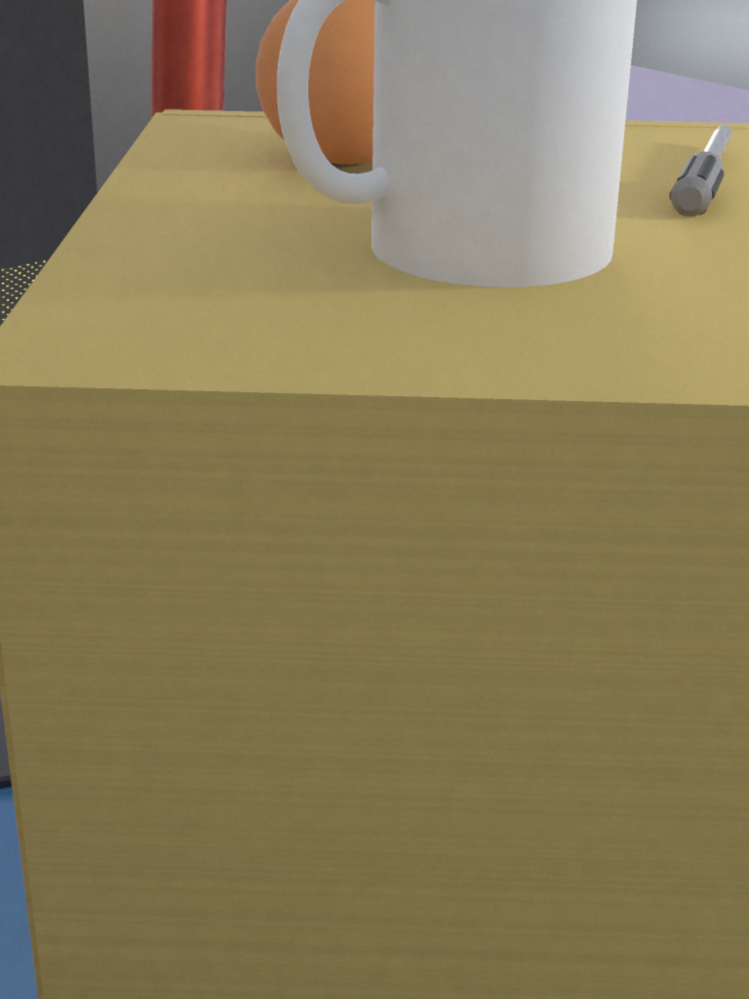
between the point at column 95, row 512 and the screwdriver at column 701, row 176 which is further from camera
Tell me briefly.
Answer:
The screwdriver at column 701, row 176, by depth.
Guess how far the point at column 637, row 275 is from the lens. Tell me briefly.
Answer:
I'd estimate 49.3 centimetres.
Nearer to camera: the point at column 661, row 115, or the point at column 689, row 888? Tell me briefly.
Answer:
The nearer one is the point at column 689, row 888.
